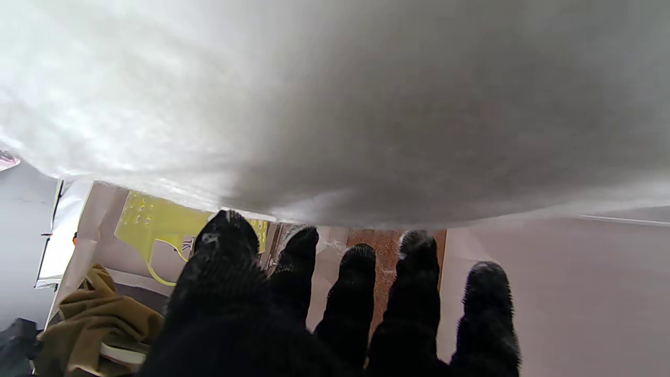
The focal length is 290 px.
Which object lies further away from the lens, the surface at (637, 238) or the surface at (31, 273)?
Answer:
The surface at (31, 273).
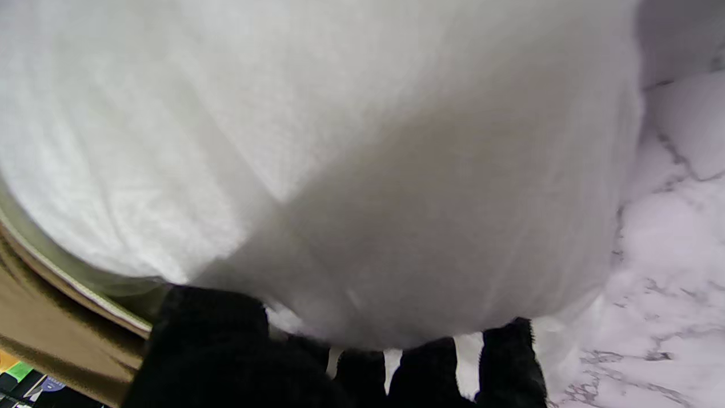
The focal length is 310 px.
Which object lies further away from the lens, the surface at (582, 99) or the surface at (629, 364)?
Answer:
The surface at (629, 364).
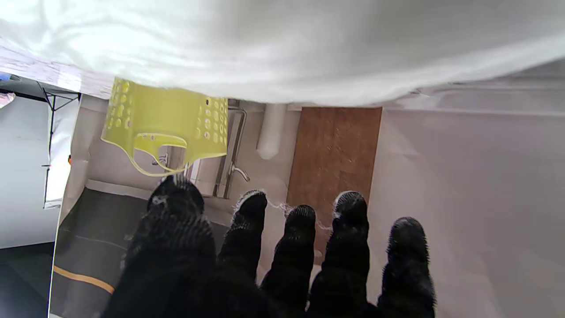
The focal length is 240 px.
Which object lies further away from the lens, the surface at (312, 194) or the surface at (455, 218)?
Answer:
The surface at (312, 194).
